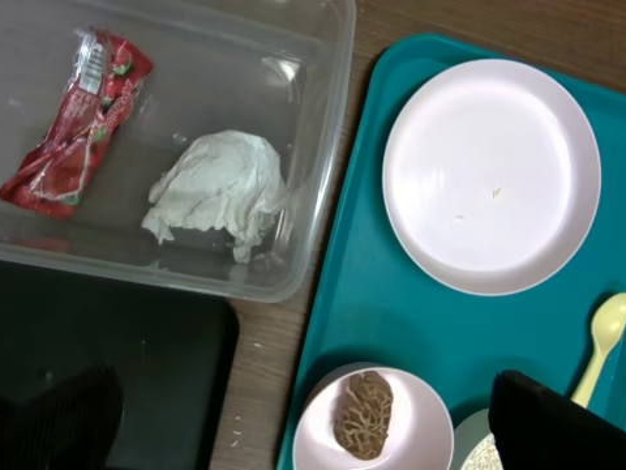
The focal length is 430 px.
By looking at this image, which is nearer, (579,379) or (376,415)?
(376,415)

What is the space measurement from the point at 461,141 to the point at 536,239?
10.8 cm

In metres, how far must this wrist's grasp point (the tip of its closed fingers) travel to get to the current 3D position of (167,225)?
0.221

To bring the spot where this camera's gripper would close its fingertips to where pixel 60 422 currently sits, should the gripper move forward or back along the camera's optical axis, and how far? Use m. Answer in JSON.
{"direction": "back", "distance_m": 0.023}

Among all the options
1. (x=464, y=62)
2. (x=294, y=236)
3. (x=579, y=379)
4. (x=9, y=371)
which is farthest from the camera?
(x=579, y=379)

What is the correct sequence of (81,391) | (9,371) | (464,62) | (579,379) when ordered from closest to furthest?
(81,391) → (9,371) → (464,62) → (579,379)

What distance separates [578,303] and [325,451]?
0.837ft

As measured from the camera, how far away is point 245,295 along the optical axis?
0.780ft

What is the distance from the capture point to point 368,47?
343 millimetres

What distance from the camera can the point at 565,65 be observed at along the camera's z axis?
369mm

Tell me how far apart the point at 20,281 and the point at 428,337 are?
0.322m

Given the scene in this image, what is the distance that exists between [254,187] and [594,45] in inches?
12.89

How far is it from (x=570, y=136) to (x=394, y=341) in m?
0.228

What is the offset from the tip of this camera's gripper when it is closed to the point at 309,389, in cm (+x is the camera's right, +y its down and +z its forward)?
(-0.1, 9.2, 24.9)

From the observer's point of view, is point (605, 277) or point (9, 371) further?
point (605, 277)

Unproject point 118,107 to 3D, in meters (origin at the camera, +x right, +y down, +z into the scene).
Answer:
(-0.125, -0.081, 0.269)

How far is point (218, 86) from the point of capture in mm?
322

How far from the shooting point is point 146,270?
0.233 metres

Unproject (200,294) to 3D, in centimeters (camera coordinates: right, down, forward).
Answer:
(-8.7, 4.6, 32.7)

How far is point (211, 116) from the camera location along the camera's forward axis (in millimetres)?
322

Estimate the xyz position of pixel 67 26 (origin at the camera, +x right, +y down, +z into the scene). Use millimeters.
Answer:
(-180, -152, 305)

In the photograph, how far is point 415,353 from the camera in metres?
0.357

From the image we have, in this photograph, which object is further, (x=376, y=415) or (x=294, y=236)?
(x=376, y=415)

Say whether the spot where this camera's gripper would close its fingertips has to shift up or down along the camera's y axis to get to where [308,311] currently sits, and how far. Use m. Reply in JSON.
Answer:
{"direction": "down", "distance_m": 0.028}

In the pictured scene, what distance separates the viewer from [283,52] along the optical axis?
325 millimetres

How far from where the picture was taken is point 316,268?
344mm

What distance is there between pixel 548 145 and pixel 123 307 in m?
0.372
